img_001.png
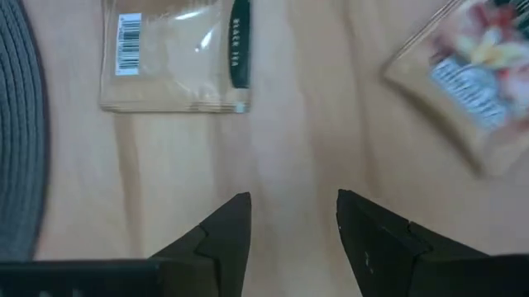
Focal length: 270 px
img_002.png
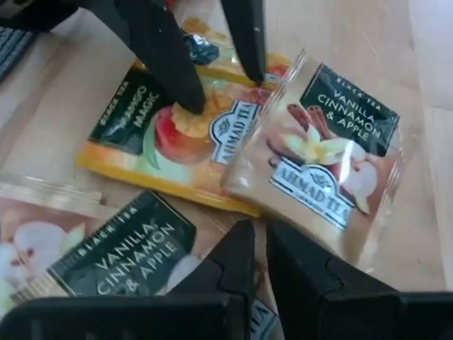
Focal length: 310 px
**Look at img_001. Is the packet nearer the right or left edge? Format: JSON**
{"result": "left"}

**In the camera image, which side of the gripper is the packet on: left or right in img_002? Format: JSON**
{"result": "right"}

